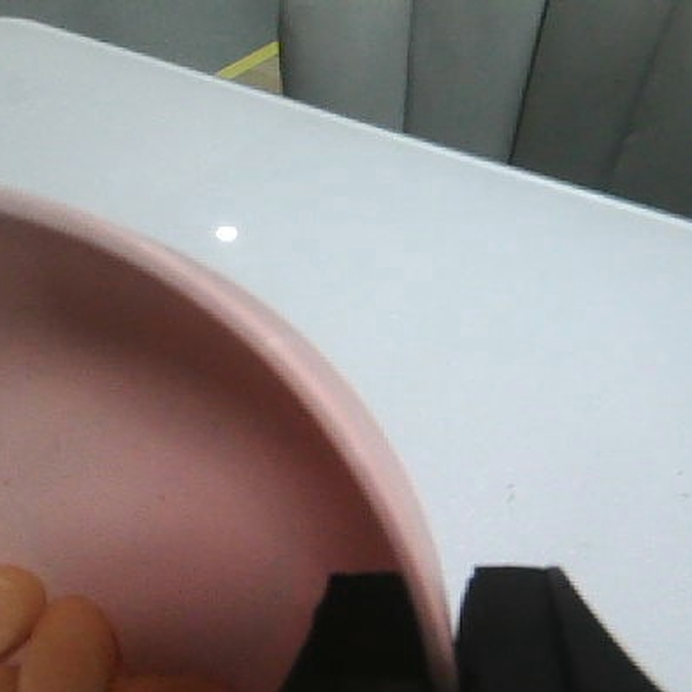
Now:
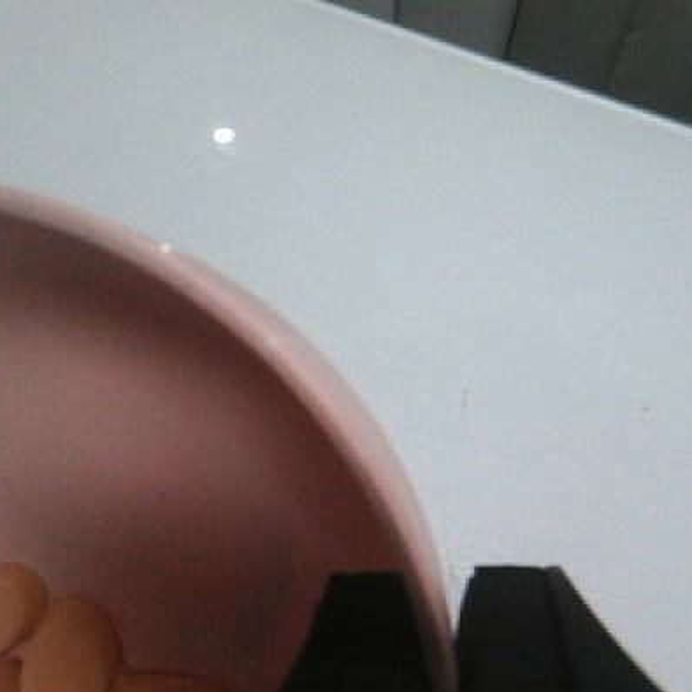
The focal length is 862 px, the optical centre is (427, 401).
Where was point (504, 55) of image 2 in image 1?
[508, 160]
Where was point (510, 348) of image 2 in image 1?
[547, 440]
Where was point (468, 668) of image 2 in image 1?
on the gripper
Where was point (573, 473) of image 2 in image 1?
[620, 561]
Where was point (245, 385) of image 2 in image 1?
moved
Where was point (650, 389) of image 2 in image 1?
[686, 474]
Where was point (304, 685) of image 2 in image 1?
on the gripper
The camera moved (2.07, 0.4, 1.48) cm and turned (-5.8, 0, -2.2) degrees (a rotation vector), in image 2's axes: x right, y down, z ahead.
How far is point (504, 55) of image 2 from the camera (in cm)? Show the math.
In image 1: (508, 160)
Lens distortion: small
With the camera's turn undone = (508, 160) rotated by (5.8, 0, 2.2) degrees = (522, 66)
Disparity in x = 522 − 504 = 18 px
Pixels from centre = 522 − 427 = 95 px
Depth = (focal length × move right − pixels from centre × move ahead) / disparity = (862 × 2.07 − 95 × 1.48) / 18 = (1784.34 − 140.6) / 18 = 1643.74 / 18 = 91.3 cm
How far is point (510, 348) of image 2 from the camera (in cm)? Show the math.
In image 1: (547, 440)
Lens distortion: small
With the camera's turn undone = (547, 440) rotated by (5.8, 0, 2.2) degrees = (547, 357)
Disparity in x = 547 − 510 = 37 px
Pixels from centre = 547 − 427 = 120 px
Depth = (focal length × move right − pixels from centre × move ahead) / disparity = (862 × 2.07 − 120 × 1.48) / 37 = (1784.34 − 177.6) / 37 = 1606.74 / 37 = 43.4 cm
